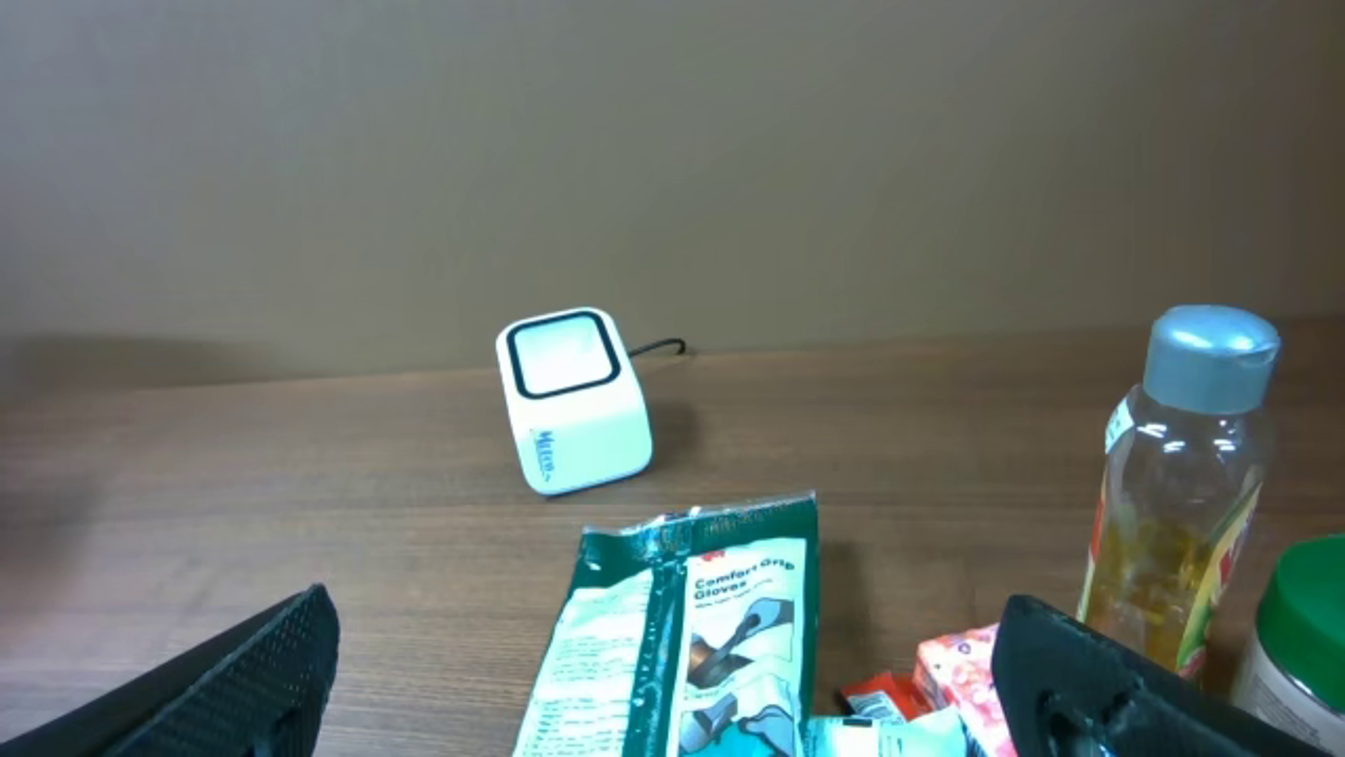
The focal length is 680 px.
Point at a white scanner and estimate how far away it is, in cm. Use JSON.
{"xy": [572, 387], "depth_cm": 46.2}
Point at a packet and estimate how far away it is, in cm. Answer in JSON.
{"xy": [675, 676], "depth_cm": 28.5}
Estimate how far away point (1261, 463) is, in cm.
21.2
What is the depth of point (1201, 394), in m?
0.208
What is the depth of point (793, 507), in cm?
36.3
